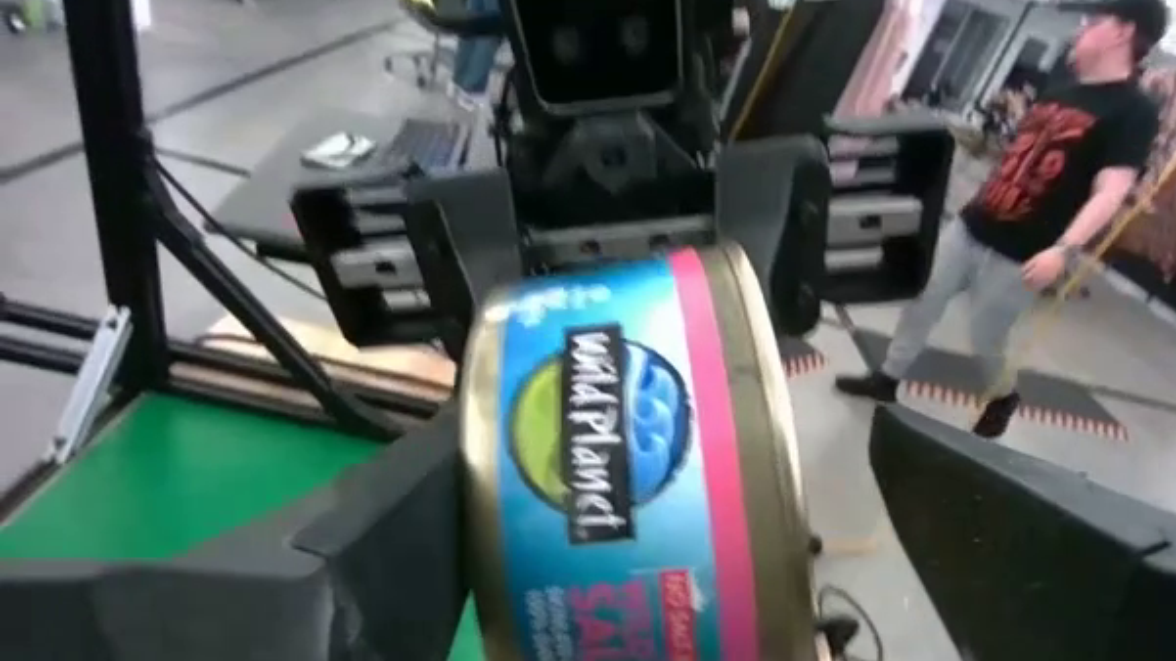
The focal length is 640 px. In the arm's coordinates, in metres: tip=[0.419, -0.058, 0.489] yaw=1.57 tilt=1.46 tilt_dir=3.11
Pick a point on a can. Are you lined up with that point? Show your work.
Can: pixel (609, 450)
Where the gripper would land if it went straight down: (696, 426)
Offset right in the picture ≈ -0.016 m
Offset up in the picture ≈ -0.020 m
Picture right, in the arm's axes = (cos(yaw), sin(yaw)) = (cos(1.57), sin(1.57)) = (0.001, 1.000)
Picture up, in the arm's axes = (-sin(yaw), cos(yaw)) = (-1.000, 0.001)
Move = offset right × picture right + offset up × picture up = -0.016 × (0.001, 1.000) + (-0.020) × (-1.000, 0.001) = (0.020, -0.016) m
Target = tip + move = (0.419, -0.058) + (0.020, -0.016) = (0.439, -0.074) m
Length of the move = √(0.020² + (-0.016)²) = 0.026 m
Lined up (within 0.02 m)? 0.026 ≥ 0.02, so no
